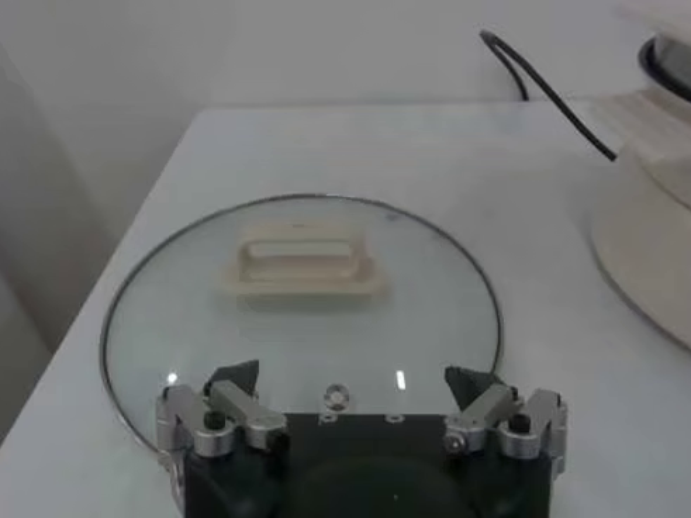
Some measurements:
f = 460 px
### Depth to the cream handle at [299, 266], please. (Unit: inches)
approx. 12.1 inches

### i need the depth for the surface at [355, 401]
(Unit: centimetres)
approx. 26.8 centimetres

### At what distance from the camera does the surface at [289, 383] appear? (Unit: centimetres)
approx. 27.7 centimetres

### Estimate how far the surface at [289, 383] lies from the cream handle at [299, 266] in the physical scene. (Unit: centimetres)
approx. 7.6 centimetres

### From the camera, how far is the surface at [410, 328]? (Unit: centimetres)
approx. 30.8 centimetres

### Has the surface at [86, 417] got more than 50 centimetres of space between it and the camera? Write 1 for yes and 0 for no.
0

